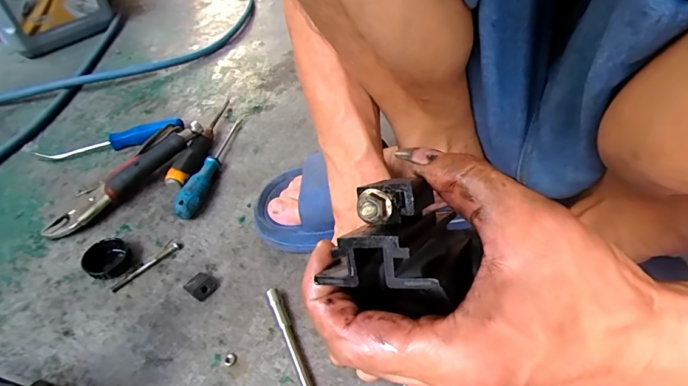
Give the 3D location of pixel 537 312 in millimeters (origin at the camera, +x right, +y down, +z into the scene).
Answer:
(67, 42, 136)

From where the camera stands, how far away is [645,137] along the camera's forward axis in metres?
0.15

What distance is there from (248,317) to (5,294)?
0.26 m

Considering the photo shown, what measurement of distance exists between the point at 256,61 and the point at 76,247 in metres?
0.45

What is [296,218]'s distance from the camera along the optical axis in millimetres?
427

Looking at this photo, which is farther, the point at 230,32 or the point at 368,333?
the point at 230,32

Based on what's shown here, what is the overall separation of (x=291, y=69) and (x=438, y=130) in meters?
0.45

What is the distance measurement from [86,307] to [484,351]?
40.5 centimetres

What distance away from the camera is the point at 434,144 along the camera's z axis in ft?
1.16

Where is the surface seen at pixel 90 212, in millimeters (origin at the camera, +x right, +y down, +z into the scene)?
(-294, 23, 455)

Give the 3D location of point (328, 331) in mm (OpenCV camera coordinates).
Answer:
(-6, 52, 147)

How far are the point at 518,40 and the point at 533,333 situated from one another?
182 millimetres

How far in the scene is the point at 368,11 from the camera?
0.20m

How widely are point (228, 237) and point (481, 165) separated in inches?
13.94

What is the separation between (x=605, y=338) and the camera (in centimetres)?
13.9

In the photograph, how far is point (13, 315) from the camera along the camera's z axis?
0.39 m

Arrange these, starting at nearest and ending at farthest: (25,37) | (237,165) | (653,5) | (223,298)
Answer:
(653,5) < (223,298) < (237,165) < (25,37)

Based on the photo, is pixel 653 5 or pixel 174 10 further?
pixel 174 10

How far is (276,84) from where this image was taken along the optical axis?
671 mm

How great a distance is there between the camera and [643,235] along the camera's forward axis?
25.5cm

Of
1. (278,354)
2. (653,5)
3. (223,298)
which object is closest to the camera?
(653,5)

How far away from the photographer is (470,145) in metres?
0.38

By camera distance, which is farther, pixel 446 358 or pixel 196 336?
pixel 196 336
